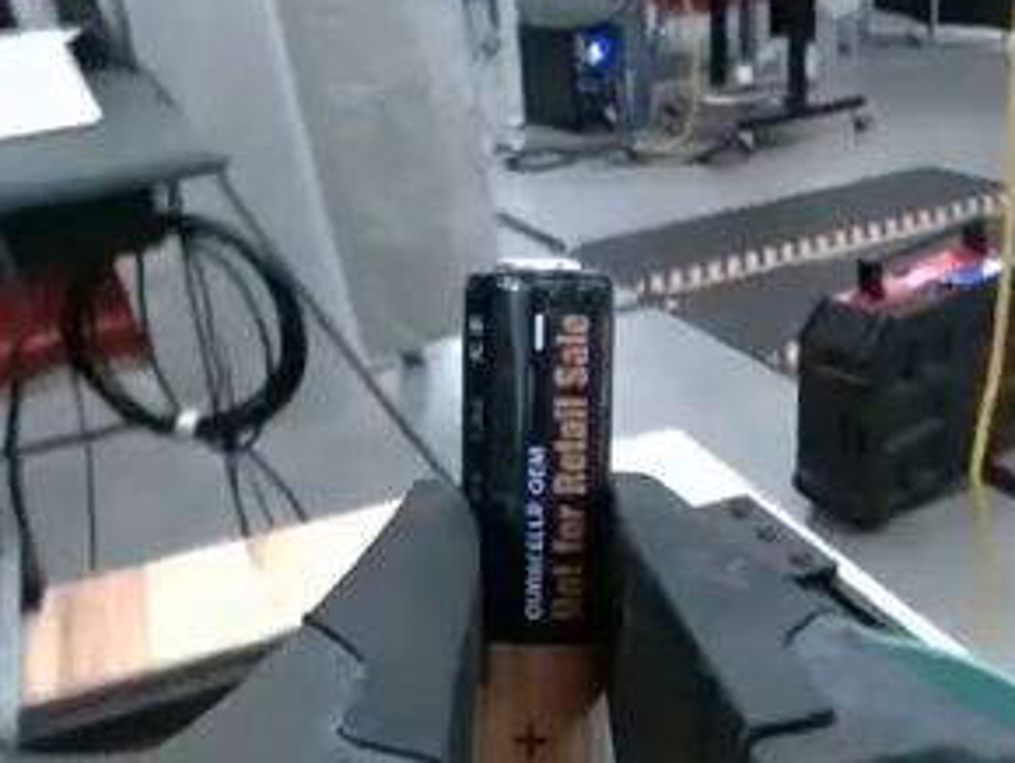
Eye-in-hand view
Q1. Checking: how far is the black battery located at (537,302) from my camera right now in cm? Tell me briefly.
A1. Roughly 10.1 cm.

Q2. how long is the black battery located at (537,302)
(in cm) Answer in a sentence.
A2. I'd say 3.3 cm.

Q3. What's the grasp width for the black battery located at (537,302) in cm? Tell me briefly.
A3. About 1.3 cm.

